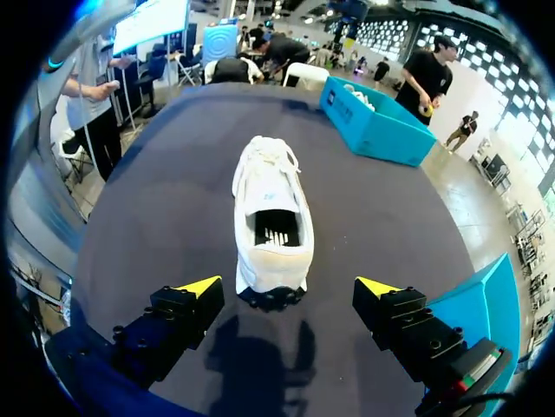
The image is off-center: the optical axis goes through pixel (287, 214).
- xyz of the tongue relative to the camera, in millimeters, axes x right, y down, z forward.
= (-24, -26, 210)
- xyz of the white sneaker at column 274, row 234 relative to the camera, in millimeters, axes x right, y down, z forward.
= (-20, 27, 235)
